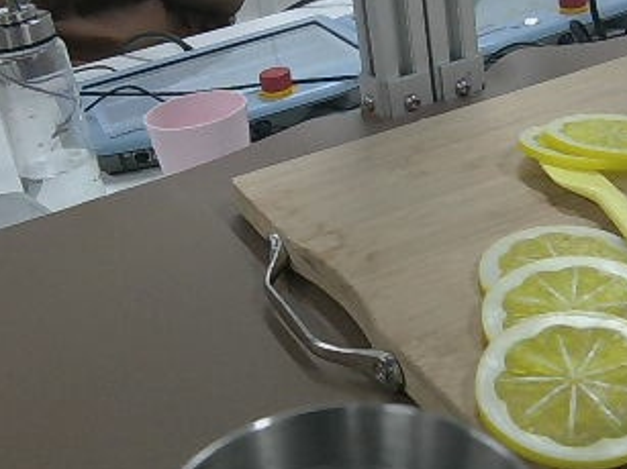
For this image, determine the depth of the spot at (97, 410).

13.3 inches

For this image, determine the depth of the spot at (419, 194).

16.2 inches

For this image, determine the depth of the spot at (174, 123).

28.0 inches

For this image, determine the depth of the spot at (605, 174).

15.5 inches

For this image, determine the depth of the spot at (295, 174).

17.7 inches

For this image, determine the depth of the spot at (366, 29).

20.5 inches

